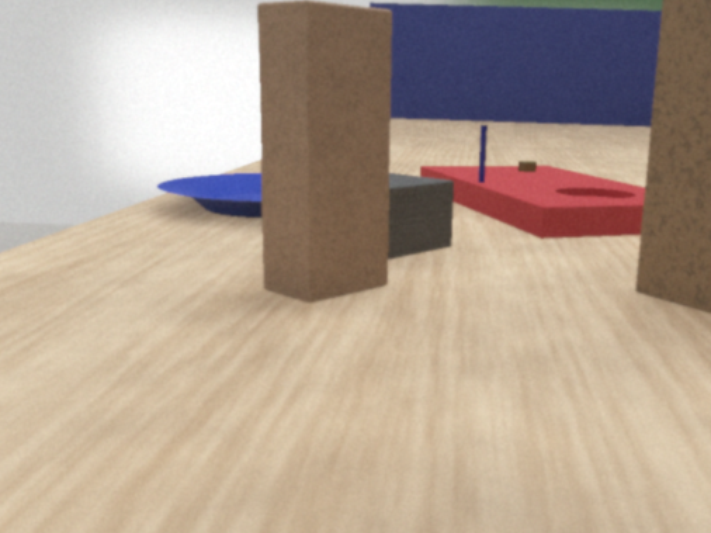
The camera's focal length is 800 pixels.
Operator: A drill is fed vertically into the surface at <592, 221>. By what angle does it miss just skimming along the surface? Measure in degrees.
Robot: 0°
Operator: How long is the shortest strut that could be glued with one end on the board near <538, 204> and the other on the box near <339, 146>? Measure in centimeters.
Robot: 13.7 cm
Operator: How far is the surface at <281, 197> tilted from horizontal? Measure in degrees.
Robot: 90°
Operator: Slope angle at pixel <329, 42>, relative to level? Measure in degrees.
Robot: 90°
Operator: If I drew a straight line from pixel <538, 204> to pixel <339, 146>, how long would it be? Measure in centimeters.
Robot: 17.5 cm
